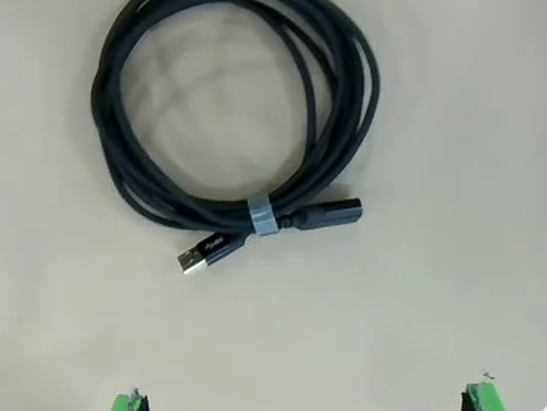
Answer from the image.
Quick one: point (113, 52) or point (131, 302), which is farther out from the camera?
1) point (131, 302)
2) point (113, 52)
1)

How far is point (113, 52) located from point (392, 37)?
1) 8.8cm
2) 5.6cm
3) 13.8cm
3)

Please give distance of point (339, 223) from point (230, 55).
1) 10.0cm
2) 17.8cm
1)

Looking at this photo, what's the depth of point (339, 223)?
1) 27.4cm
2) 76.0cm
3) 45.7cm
1)

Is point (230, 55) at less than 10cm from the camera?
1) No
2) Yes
1)

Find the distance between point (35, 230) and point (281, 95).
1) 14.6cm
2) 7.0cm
1)

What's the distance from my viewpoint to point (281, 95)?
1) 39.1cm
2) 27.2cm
2)

